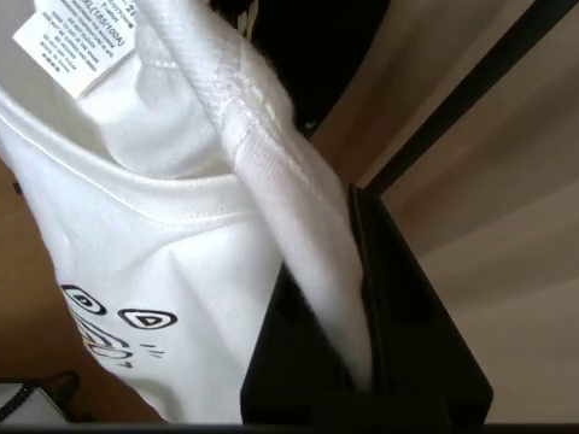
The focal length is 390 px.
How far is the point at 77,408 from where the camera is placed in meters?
0.95

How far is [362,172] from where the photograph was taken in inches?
35.57

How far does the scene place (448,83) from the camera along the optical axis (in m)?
0.60

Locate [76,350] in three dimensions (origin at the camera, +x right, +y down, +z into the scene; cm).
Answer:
(-52.3, 32.9, 98.4)

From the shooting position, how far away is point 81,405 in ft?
3.12

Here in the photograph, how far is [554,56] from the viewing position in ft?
1.56

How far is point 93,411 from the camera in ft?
3.13

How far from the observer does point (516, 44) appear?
238 millimetres

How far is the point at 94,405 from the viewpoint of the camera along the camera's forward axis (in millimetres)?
960

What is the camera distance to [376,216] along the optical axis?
0.369 feet
